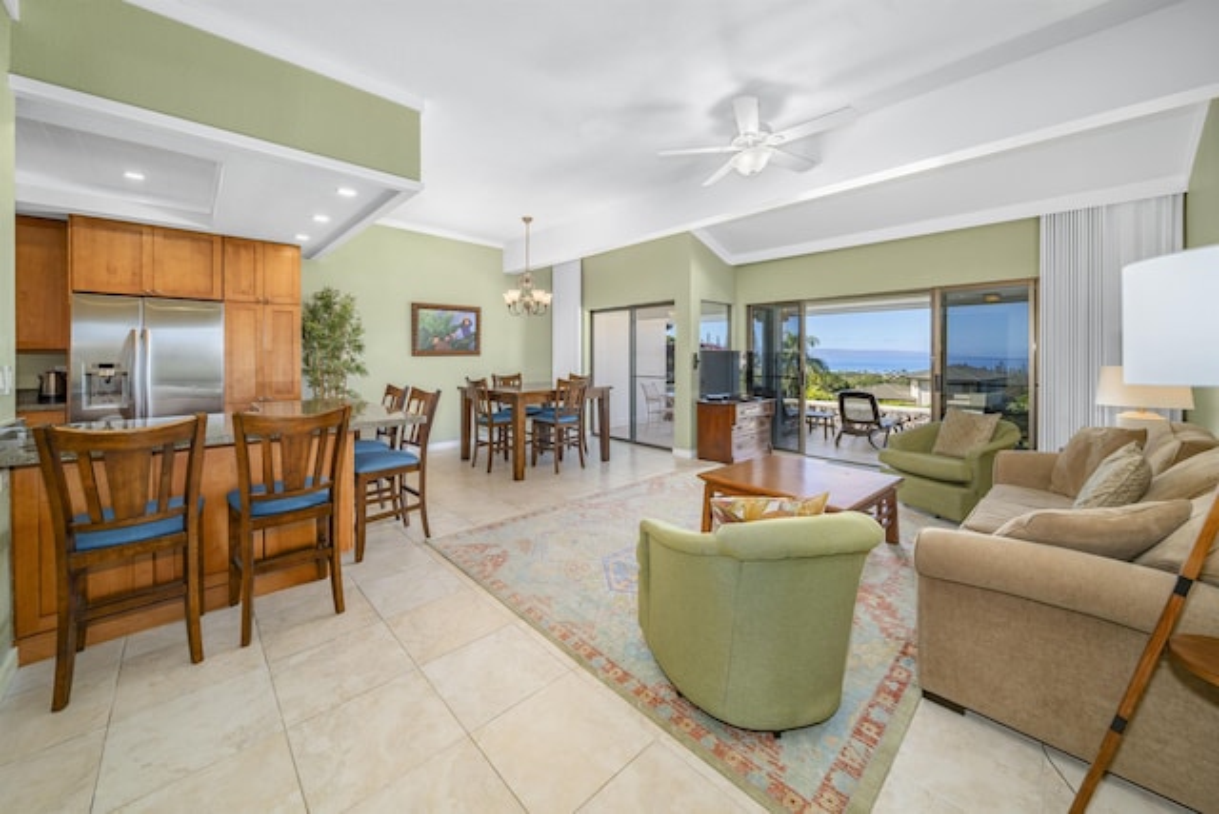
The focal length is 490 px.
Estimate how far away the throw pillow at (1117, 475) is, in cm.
210.7
